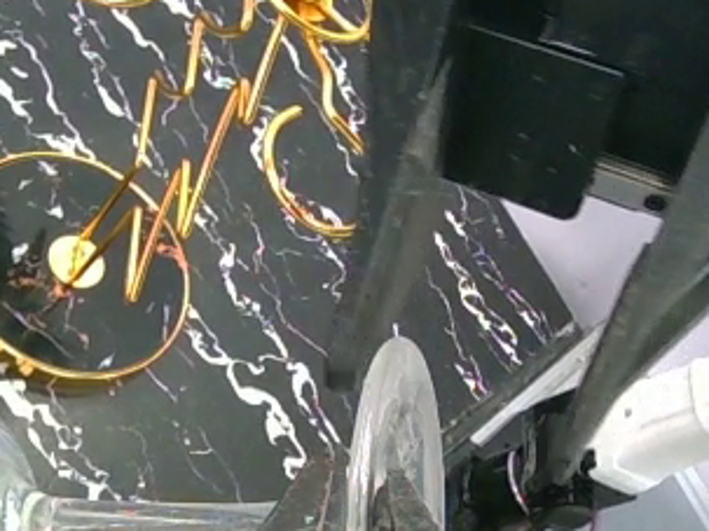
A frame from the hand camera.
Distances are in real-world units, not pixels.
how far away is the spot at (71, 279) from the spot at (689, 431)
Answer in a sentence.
The segment joining the spot at (689, 431) and the spot at (71, 279) has a length of 389 millimeters.
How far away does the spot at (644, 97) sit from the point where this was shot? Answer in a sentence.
From where the picture was taken, the spot at (644, 97) is about 217 millimeters away.
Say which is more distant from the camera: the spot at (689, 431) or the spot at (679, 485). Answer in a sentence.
In terms of distance to the camera, between the spot at (689, 431) and the spot at (679, 485) the larger belongs to the spot at (679, 485).
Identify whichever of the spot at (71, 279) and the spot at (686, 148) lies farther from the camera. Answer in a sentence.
Of the spot at (71, 279) and the spot at (686, 148), the one sitting further away is the spot at (71, 279).
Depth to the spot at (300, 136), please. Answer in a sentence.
Looking through the camera, the spot at (300, 136) is about 782 millimeters away.
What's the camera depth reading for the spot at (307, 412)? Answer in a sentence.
From where the picture was taken, the spot at (307, 412) is about 661 millimeters away.
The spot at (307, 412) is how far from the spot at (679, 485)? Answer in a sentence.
As the crow flies, the spot at (679, 485) to the spot at (307, 412) is 448 millimeters.
